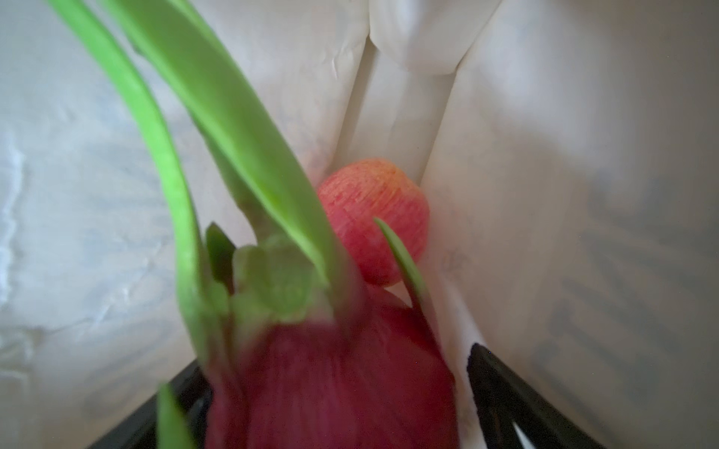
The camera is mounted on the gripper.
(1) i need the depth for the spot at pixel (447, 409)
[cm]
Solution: About 8.3 centimetres.
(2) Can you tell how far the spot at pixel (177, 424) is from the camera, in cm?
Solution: About 7.1 centimetres.
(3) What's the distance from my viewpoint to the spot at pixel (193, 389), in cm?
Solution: About 7.7 centimetres.
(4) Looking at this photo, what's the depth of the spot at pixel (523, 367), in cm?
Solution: About 15.8 centimetres.
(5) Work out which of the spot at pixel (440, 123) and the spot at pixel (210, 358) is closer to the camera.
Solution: The spot at pixel (210, 358).
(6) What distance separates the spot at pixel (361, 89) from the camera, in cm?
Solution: About 16.4 centimetres.
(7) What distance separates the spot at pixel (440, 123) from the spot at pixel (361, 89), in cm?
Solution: About 5.5 centimetres.
